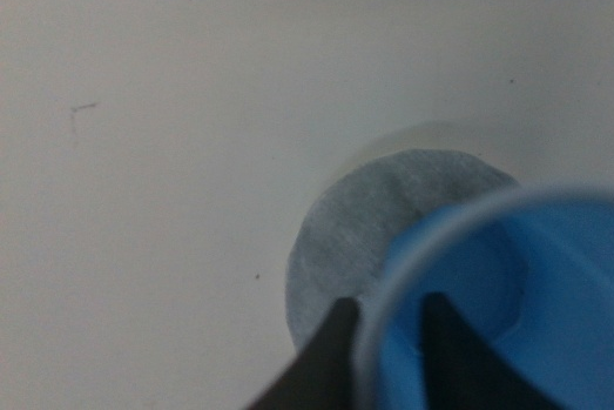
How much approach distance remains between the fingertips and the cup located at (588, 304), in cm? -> approx. 4.9 centimeters
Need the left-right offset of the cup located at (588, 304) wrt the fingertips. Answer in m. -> 0.065 meters right
